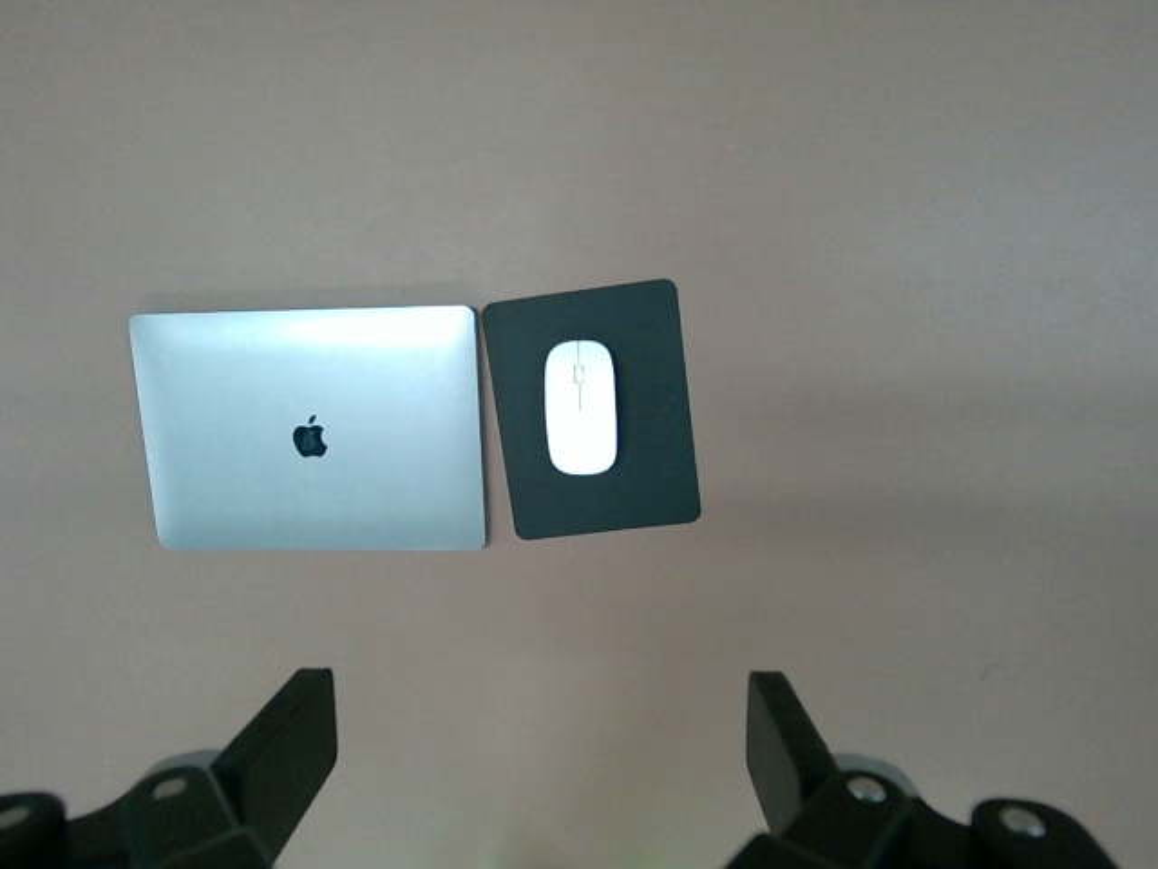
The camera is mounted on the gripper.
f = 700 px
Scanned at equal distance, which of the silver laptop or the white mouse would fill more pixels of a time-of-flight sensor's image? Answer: The silver laptop.
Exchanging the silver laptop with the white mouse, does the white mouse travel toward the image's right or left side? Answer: Left.
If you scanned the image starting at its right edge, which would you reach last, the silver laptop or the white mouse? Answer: The silver laptop.
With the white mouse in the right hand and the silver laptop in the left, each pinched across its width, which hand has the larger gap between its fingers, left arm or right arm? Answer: Left arm.
